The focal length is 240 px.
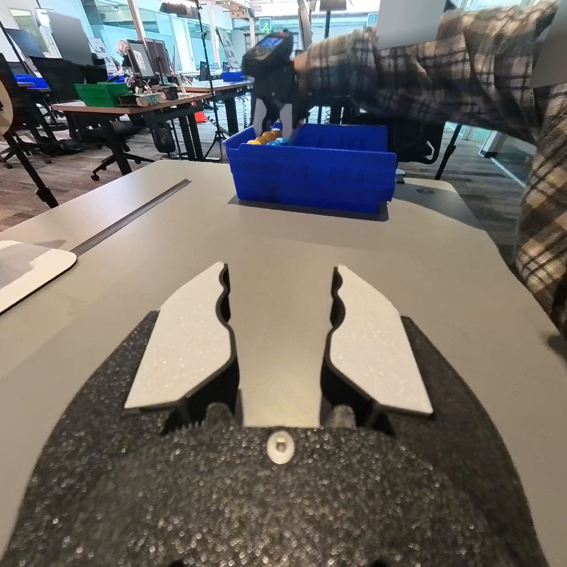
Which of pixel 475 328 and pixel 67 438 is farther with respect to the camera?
pixel 475 328

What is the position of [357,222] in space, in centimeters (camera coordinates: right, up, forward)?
(12.6, 10.5, 40.6)

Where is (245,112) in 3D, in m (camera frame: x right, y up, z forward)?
(-0.641, 2.913, 4.049)

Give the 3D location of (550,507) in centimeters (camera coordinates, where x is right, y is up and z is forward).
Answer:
(16.0, -13.4, 14.3)

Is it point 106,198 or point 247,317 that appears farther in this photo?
point 106,198

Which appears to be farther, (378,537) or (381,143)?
(381,143)

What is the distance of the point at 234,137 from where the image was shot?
431 millimetres

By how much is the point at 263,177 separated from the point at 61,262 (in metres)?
0.325

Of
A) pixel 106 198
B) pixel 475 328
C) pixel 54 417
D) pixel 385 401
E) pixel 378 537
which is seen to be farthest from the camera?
pixel 106 198

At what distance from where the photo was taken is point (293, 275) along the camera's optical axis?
0.304 meters

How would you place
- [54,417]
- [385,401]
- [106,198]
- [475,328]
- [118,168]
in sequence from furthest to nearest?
[118,168], [106,198], [475,328], [54,417], [385,401]

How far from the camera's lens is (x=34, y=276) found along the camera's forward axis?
11.69 inches

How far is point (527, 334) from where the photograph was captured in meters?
0.235

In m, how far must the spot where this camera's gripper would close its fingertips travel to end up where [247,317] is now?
0.124

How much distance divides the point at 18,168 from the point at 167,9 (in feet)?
8.481

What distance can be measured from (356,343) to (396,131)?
1.902m

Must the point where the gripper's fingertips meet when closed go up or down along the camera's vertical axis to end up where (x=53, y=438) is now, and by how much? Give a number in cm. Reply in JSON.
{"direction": "down", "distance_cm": 4.5}

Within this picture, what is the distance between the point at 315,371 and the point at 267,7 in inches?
284.45

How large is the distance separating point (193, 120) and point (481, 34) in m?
3.276

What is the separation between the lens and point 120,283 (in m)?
0.292

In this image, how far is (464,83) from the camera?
341 millimetres

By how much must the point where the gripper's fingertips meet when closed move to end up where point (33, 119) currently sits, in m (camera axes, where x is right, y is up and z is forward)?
(-3.163, 2.062, 2.867)

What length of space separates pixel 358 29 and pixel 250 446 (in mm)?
573

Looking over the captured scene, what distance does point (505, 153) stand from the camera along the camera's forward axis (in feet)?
10.258

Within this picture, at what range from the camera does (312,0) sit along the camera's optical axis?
188.7cm

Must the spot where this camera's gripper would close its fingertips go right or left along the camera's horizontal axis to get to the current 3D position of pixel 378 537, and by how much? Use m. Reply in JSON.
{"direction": "right", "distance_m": 0.016}

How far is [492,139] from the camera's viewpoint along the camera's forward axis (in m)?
3.104
